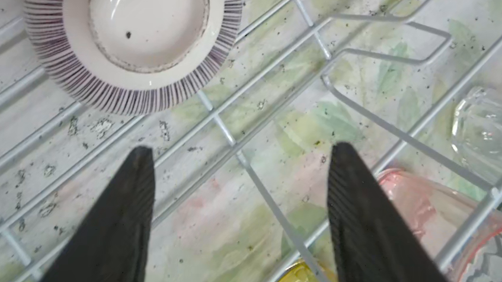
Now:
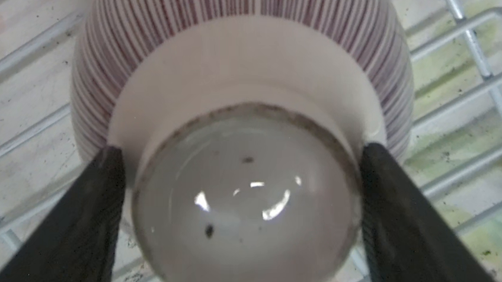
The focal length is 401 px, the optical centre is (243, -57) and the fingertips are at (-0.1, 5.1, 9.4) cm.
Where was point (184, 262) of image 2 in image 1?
[116, 45]
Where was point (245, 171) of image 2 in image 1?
out of view
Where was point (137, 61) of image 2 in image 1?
out of view
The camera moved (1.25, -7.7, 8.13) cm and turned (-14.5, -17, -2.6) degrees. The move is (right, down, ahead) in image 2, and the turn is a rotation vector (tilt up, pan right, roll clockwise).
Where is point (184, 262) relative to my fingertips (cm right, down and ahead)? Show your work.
In image 1: (116, 45)
Lens distortion: small
Corrected for the turn = (116, 45) rotated by (14.5, 17, 2.6) degrees = (239, -64)
Disparity in y = -64 - 262 = -326 px
Pixels from centre = -64 - (-57) = -7 px
Depth = (focal length × move down - pixels from centre × move ahead) / disparity = (401 × (-7.7) - (-7) × 8.13) / (-326) = (-3087.7 - (-56.91)) / (-326) = -3030.79 / (-326) = 9.3 cm
Right of the camera ≈ -1.4 cm
Down from the camera ≈ 6.9 cm
From the fingertips = (right, down, depth) - fingertips = (-1.4, 6.9, 9.3) - (-0.1, 5.1, 9.4) = (-1.3, 1.8, -0.1) cm
Between the fingers? maybe
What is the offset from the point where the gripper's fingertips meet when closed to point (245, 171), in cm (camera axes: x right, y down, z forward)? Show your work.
In image 1: out of view, so can't triangulate
Estimated depth ≈ 8.4 cm
Right of the camera ≈ 0.0 cm
Down from the camera ≈ 4.5 cm
From the fingertips = (right, down, depth) - fingertips = (0.0, 4.5, 8.4) - (-0.1, 5.1, 9.4) = (0.1, -0.6, -1.0) cm
Between the fingers? yes
